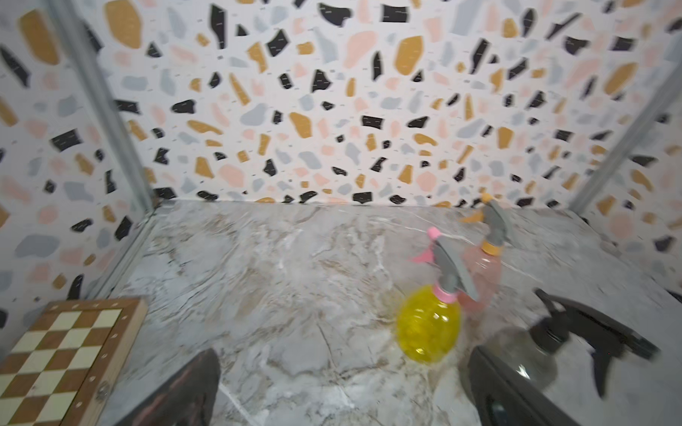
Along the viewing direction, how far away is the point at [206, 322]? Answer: 39.8 cm
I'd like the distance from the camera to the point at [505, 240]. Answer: 37.5 cm
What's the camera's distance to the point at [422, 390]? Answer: 35.6 cm
